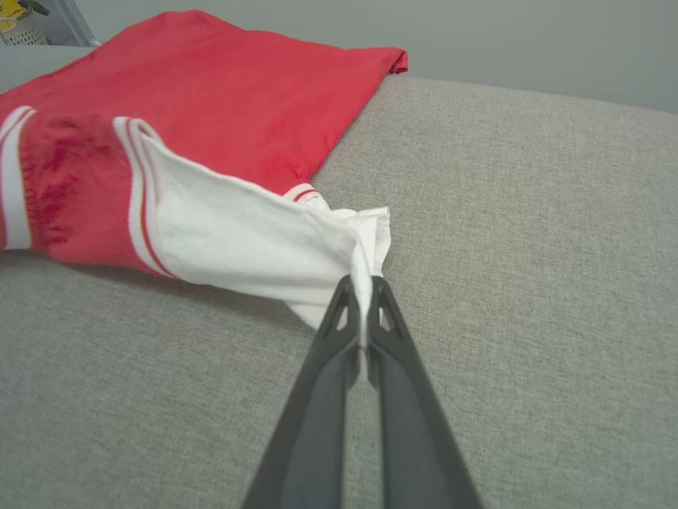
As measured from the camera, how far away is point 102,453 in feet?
0.508

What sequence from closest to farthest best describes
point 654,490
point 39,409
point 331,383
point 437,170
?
1. point 331,383
2. point 654,490
3. point 39,409
4. point 437,170

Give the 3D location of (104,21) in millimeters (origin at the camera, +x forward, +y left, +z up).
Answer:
(678, 468, 464)

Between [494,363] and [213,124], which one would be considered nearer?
[494,363]

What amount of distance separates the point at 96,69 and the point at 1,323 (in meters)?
0.268

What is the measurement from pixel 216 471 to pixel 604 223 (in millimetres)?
247

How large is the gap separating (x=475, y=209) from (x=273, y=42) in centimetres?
27.2

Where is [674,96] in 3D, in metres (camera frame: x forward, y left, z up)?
(0.414, -0.432, 0.204)

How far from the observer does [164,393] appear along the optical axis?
0.165 m

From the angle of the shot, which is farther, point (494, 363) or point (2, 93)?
point (2, 93)

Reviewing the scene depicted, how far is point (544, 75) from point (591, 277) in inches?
15.77

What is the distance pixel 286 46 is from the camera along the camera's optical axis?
1.111 ft

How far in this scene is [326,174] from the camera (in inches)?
9.29

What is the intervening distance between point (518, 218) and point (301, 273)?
0.485 ft

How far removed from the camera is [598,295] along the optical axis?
17.6 cm

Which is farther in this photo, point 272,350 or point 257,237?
point 272,350

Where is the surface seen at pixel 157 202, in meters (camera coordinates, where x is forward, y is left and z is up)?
(0.153, 0.079, 0.023)

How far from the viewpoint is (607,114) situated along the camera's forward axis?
0.926 feet

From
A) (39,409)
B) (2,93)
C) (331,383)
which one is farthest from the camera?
(2,93)

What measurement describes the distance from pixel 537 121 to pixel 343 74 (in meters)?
0.166

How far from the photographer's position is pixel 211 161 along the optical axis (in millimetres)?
230

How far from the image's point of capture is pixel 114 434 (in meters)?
0.158

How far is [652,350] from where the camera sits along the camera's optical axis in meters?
0.159
